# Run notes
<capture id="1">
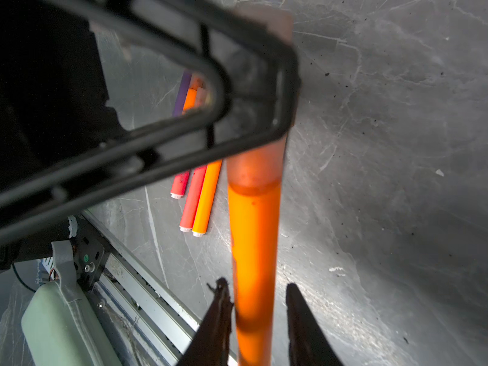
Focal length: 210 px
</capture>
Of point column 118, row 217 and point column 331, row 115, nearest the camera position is point column 331, row 115.
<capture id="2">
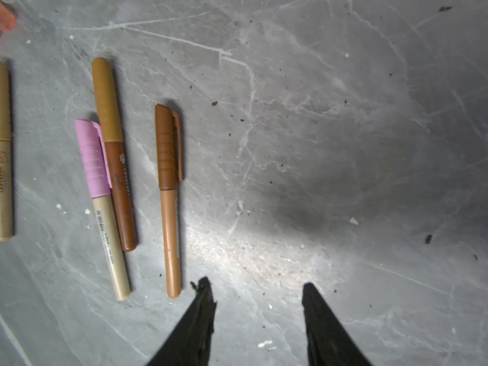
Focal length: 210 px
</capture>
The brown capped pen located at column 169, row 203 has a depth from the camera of 0.156 m.
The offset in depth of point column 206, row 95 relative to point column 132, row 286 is -0.025 m.
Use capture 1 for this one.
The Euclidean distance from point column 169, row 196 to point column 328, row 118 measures 0.213 m.
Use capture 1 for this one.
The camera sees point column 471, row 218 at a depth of 0.146 m.
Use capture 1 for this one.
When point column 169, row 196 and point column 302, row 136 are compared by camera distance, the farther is point column 169, row 196.
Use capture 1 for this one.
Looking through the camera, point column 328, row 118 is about 0.199 m away.
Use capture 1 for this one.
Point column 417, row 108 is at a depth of 0.167 m.
